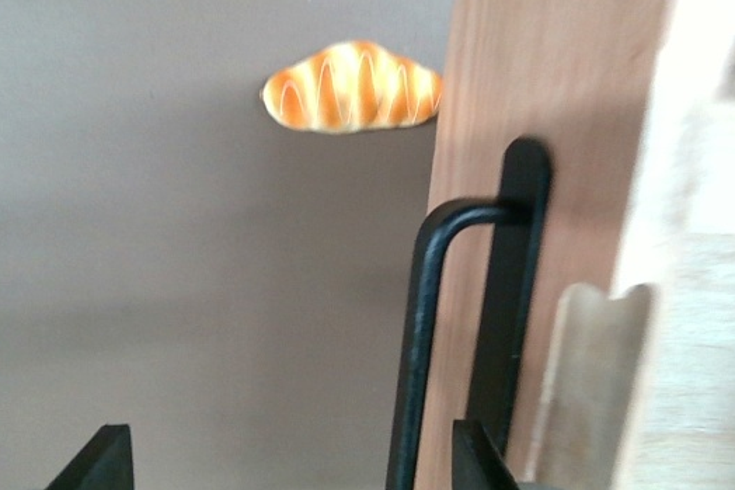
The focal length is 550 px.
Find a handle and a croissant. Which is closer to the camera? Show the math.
Handle: at (414, 364), depth ≈ 17.9 cm
Croissant: at (352, 87), depth ≈ 37.7 cm
Comparison: 17.9 < 37.7
Closer: handle
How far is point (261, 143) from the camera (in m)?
0.413
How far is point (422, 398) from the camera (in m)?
0.183
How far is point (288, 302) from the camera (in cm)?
44.4
